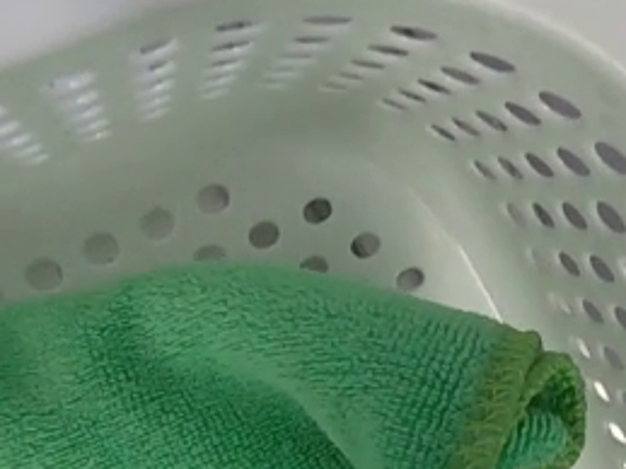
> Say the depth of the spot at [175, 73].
Roughly 15.6 centimetres from the viewpoint.
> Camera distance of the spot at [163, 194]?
Depth: 19.6 centimetres.
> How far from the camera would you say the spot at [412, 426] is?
12.9 centimetres, roughly.
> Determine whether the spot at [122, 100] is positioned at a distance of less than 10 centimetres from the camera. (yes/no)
No
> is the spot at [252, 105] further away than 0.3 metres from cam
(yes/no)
No
